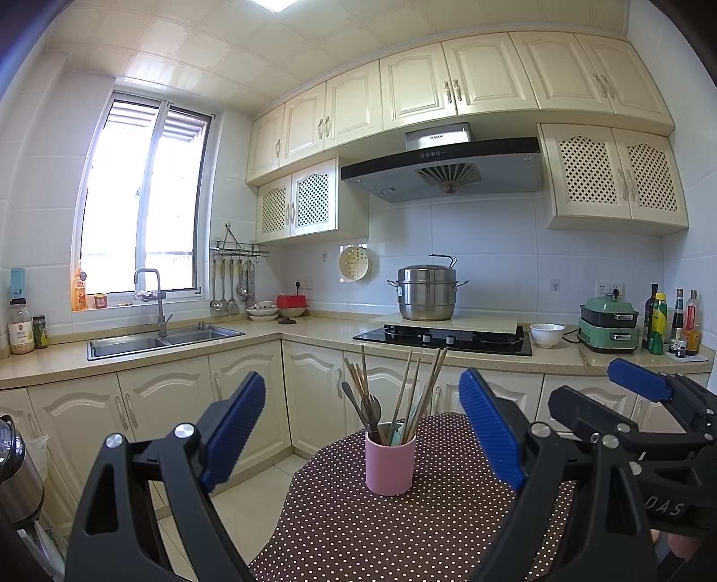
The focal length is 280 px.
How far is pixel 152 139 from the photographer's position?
3.741ft

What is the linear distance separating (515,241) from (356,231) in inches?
35.60

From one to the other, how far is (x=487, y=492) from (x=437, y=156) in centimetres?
107.4

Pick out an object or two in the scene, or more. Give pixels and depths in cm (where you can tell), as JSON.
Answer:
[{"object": "pink cup", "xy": [389, 461], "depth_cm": 36.3}, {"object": "dark spoon", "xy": [371, 410], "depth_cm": 41.5}, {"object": "white bowl", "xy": [547, 335], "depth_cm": 86.2}, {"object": "brown polka-dot cloth", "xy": [403, 528], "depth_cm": 28.8}, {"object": "black hob", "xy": [448, 340], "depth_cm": 102.0}, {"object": "sink", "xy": [161, 340]}]

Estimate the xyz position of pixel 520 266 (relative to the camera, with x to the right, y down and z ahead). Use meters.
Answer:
(0.810, -0.165, 1.227)

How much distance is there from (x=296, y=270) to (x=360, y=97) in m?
1.321

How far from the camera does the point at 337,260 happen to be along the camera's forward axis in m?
1.858

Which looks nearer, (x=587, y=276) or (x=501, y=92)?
(x=501, y=92)

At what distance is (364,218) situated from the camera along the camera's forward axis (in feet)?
5.442

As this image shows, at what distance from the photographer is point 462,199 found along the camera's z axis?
1362mm

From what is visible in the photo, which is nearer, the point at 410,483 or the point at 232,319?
the point at 410,483

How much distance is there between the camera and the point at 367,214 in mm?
1684

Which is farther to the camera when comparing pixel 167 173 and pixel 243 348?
pixel 167 173

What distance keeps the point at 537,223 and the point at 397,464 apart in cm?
131.7

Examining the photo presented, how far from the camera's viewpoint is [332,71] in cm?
123.7

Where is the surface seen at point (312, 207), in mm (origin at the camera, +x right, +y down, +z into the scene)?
(-281, -540, 1548)

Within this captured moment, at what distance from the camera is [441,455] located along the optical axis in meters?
0.470

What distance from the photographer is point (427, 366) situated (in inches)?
37.83
